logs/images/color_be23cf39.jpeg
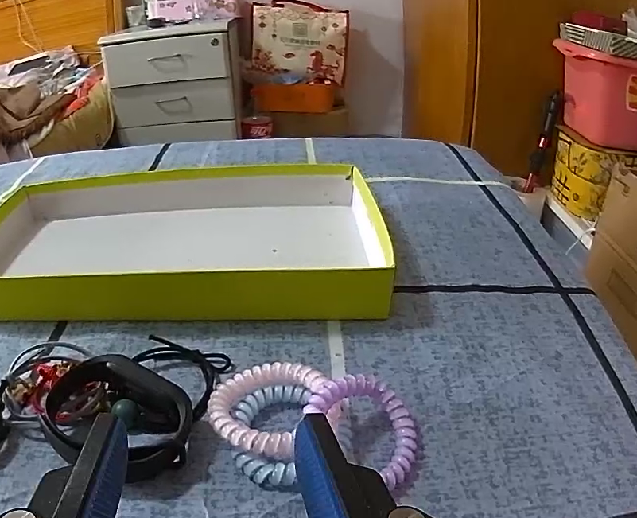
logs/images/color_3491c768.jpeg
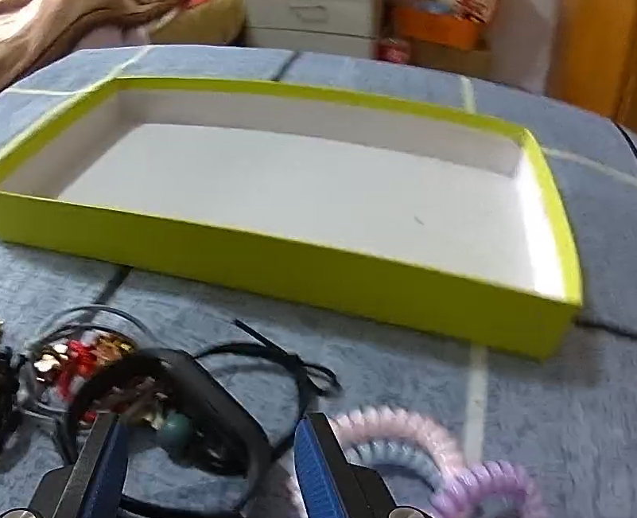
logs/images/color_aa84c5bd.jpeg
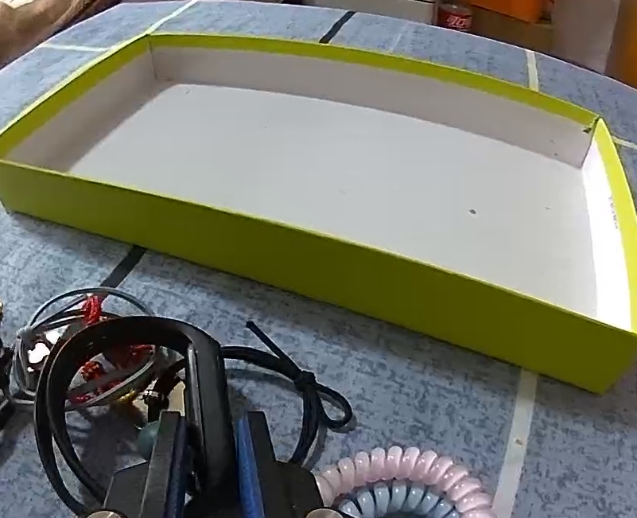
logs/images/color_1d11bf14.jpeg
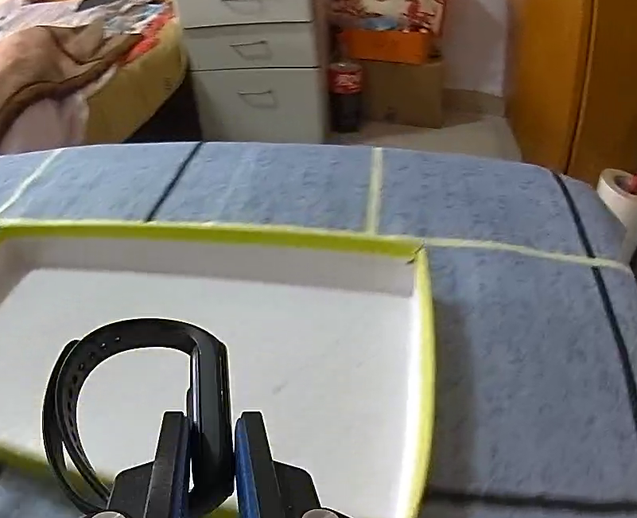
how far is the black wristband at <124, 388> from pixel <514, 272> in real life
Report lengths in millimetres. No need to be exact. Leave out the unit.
234
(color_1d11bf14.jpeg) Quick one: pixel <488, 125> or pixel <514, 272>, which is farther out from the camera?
pixel <488, 125>
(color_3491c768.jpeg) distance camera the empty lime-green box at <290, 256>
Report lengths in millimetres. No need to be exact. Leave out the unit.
178
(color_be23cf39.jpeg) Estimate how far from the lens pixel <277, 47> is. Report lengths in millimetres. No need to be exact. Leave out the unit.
1622
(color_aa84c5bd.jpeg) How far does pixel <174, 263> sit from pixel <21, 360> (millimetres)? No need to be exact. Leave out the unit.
69
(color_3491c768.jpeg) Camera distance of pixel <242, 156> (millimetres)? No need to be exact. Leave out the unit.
281
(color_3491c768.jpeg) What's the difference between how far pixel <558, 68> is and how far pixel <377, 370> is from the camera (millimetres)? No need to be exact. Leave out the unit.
1248
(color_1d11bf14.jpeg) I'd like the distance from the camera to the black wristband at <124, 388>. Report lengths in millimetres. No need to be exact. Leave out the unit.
221
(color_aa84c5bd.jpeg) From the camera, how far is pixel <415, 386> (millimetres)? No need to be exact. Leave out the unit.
151
